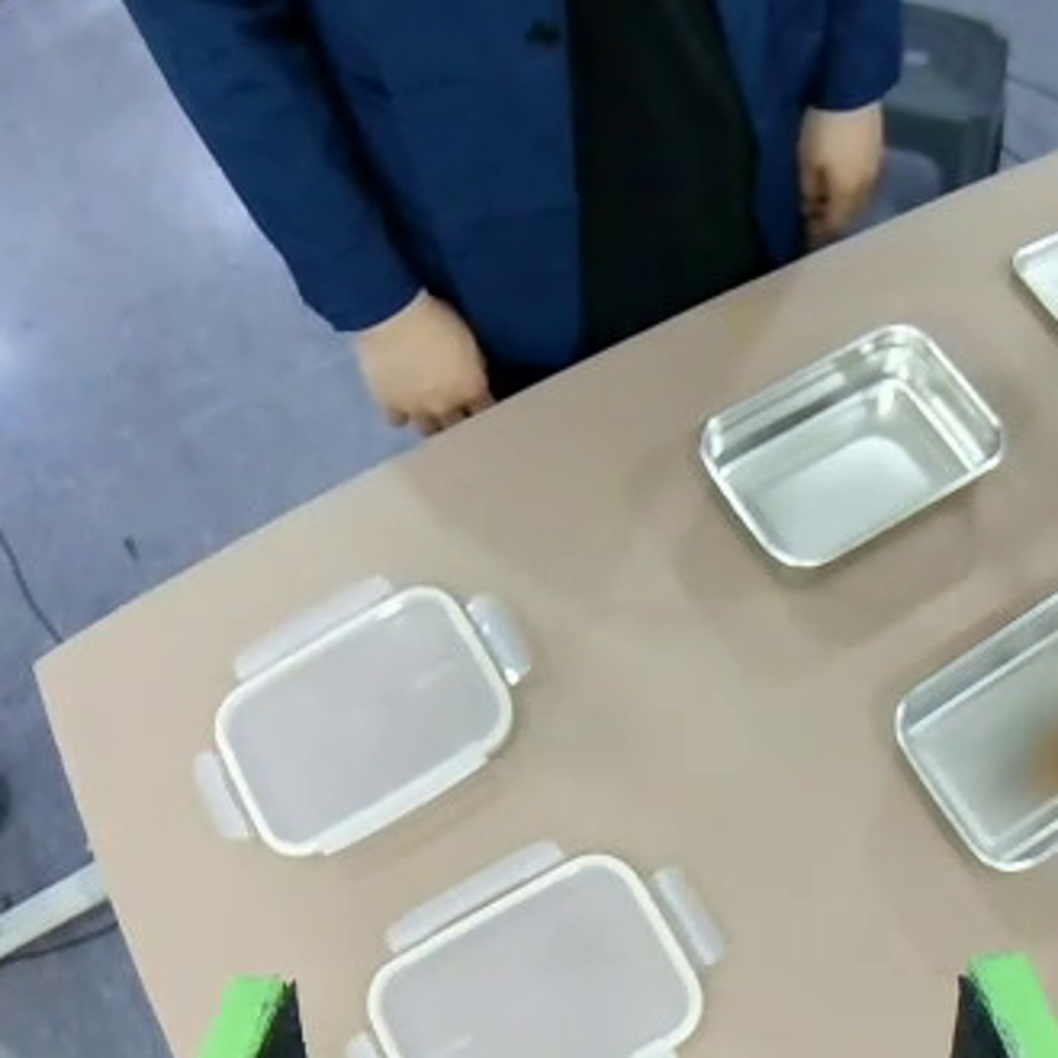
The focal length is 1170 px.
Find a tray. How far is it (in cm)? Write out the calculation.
Pixel: (866, 438)
Edge pixels: (735, 512), (963, 380)
Size in the image = √((963 - 735)² + (512 - 380)²) = 263 px
True size ≈ 18.4 cm
Distance from the camera = focal length × true size / size in the image = 1170 × 18.4 / 263 = 81.9 cm
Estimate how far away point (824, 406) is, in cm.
80.2
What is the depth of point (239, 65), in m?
0.59
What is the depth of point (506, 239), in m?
0.76
